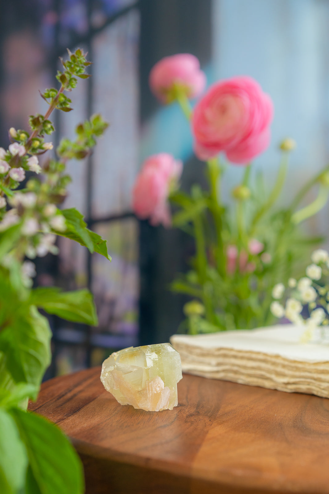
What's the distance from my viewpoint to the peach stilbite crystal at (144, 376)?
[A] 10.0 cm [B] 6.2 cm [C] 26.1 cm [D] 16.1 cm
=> [C]
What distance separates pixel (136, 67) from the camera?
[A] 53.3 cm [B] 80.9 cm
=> [A]
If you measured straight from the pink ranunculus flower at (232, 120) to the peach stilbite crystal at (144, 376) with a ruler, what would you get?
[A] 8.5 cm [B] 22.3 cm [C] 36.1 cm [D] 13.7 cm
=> [B]
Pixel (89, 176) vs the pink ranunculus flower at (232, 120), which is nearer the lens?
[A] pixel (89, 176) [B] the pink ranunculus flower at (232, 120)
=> [B]
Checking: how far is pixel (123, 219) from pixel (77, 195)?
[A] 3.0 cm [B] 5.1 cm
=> [B]
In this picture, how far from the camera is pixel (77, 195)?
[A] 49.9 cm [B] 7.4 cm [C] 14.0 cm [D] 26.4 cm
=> [A]
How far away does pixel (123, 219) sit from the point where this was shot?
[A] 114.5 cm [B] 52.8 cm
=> [B]
